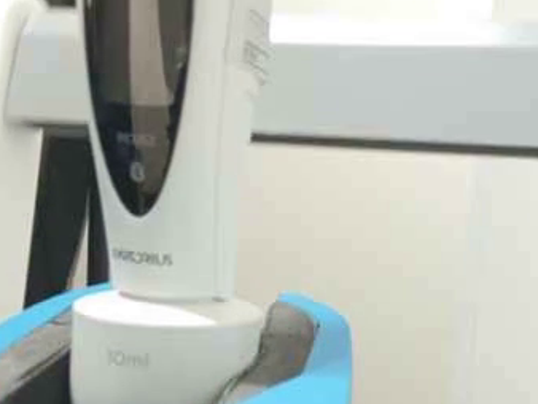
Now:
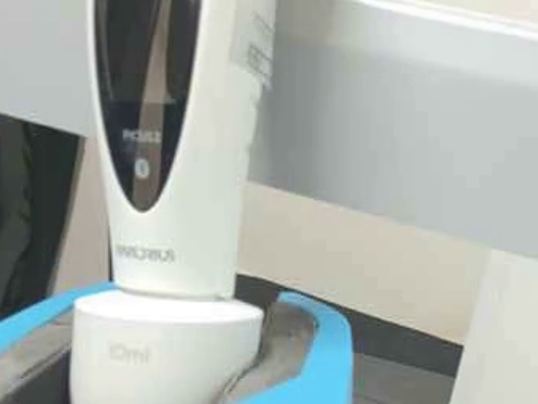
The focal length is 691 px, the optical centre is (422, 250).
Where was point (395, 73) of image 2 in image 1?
[387, 52]
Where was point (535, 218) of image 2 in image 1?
[485, 121]
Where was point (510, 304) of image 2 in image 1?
[481, 341]
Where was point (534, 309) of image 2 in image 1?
[501, 332]
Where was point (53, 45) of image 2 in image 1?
hidden
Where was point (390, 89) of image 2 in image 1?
[385, 61]
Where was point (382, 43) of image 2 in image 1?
[378, 36]
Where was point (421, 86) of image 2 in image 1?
[404, 56]
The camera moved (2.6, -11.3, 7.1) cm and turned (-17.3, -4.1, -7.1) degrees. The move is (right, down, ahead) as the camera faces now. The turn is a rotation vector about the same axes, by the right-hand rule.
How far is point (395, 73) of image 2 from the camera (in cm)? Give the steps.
Match in image 1: (387, 52)
Lens distortion: small
Without the rotation = (387, 52) rotated by (17.3, 4.1, 7.1) degrees = (478, -203)
Parallax in y = -203 - 73 = -276 px
Pixels from centre = -203 - 250 = -453 px
Depth = (focal length × move down - pixels from centre × move ahead) / parallax = (691 × (-11.3) - (-453) × 7.1) / (-276) = (-7808.3 - (-3216.3)) / (-276) = -4592 / (-276) = 16.6 cm
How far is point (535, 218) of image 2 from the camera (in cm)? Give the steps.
Match in image 1: (485, 121)
Lens distortion: small
Without the rotation = (485, 121) rotated by (17.3, 4.1, 7.1) degrees = (577, -104)
Parallax in y = -104 - 218 = -322 px
Pixels from centre = -104 - 250 = -354 px
Depth = (focal length × move down - pixels from centre × move ahead) / parallax = (691 × (-11.3) - (-354) × 7.1) / (-322) = (-7808.3 - (-2513.4)) / (-322) = -5294.9 / (-322) = 16.4 cm
